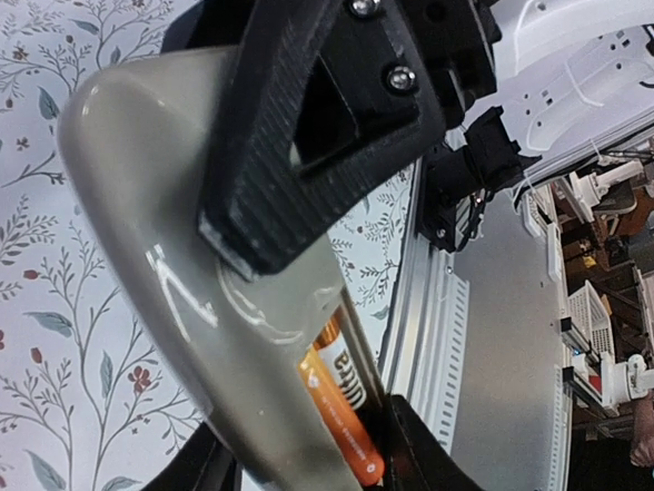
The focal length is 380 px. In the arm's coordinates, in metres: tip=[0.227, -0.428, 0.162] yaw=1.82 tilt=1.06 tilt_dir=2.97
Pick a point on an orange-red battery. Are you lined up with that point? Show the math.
Orange-red battery: pixel (342, 421)
Where the gripper would land if lowered straight down: (311, 415)
Gap right in the picture: about -0.005 m (as if seen from straight overhead; perspective puts the point's pixel right of the landing spot)
Gap up in the picture: about -0.001 m
Picture right, in the arm's axes = (cos(yaw), sin(yaw)) = (cos(1.82), sin(1.82)) = (-0.247, 0.969)
Picture up, in the arm's axes = (-sin(yaw), cos(yaw)) = (-0.969, -0.247)
Move = gap right * picture right + gap up * picture up = -0.005 * (-0.247, 0.969) + (-0.001) * (-0.969, -0.247) = (0.002, -0.005) m
Goal = tip + move = (0.227, -0.428) + (0.002, -0.005) = (0.229, -0.433) m
Distance to move = sqrt(0.002^2 + (-0.005)^2) = 0.005 m
Lined up (within 0.02 m)? 0.005 < 0.02, so yes
